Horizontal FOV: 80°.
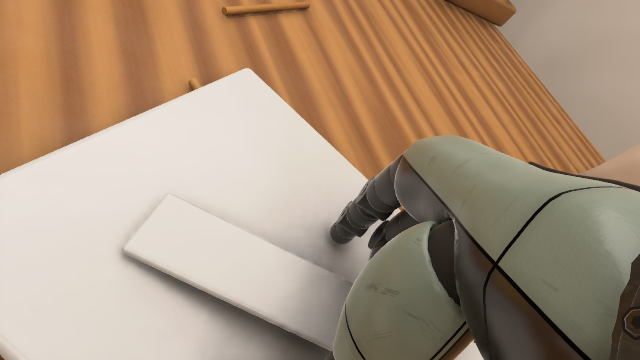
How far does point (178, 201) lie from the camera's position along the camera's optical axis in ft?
0.568

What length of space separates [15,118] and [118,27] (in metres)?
0.096

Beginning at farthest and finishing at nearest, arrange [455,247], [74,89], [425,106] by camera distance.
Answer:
1. [425,106]
2. [74,89]
3. [455,247]

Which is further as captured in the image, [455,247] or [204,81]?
[204,81]

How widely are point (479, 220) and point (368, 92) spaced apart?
0.309 metres

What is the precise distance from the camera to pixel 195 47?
270 mm

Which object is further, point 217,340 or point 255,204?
point 255,204

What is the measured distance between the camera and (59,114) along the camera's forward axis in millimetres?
187

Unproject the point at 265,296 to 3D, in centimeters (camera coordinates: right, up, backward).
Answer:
(-2.3, -4.9, -16.1)

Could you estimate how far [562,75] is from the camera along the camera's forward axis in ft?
3.856

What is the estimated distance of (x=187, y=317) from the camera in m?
0.152

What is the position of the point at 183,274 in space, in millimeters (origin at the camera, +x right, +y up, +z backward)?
(-55, -38, -153)

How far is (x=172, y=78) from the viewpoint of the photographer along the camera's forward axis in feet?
0.793

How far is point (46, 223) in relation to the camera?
0.473ft

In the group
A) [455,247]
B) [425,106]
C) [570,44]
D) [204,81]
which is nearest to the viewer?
[455,247]

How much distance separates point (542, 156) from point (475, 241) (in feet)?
1.794

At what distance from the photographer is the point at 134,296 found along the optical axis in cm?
14.6

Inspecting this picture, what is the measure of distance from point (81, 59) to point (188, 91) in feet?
0.193

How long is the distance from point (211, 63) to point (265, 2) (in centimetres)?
12.8

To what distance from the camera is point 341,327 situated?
3.91 inches

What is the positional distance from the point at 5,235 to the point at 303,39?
0.289m

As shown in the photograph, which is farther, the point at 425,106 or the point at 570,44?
the point at 570,44

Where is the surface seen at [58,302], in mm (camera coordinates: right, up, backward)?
(-91, -43, -132)
